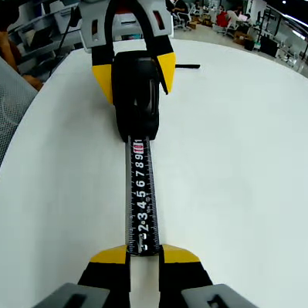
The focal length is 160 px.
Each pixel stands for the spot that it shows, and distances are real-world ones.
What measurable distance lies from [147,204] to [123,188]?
3.1cm

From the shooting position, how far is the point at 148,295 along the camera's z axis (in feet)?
0.306

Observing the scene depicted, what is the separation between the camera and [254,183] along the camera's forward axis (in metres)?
0.154

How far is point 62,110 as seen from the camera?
0.219 meters

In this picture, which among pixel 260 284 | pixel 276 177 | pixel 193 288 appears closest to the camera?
pixel 193 288

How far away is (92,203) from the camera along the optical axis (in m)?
0.139

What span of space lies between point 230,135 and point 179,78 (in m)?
0.145

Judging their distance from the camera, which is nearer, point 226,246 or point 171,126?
point 226,246

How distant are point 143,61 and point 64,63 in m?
0.360

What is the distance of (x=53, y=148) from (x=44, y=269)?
141mm

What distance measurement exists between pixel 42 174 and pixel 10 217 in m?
0.067

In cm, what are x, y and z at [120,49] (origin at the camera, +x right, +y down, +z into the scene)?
(-8.5, -29.2, 37.6)

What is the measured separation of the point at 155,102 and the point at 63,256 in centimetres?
16.8

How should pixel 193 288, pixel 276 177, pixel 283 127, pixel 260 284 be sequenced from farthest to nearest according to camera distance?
pixel 283 127 → pixel 276 177 → pixel 260 284 → pixel 193 288

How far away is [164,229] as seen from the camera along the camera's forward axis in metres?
0.127

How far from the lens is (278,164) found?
6.70 inches

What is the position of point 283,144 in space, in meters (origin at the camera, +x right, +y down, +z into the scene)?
(0.198, -0.020, 0.191)

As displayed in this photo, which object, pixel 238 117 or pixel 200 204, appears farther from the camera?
pixel 238 117

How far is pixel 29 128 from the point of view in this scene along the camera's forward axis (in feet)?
0.655

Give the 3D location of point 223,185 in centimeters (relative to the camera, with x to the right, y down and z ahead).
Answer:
(7.0, 3.0, 15.2)

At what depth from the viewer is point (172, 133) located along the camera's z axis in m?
0.189

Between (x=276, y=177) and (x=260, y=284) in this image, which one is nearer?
(x=260, y=284)

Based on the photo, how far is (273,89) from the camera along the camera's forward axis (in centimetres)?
29.4
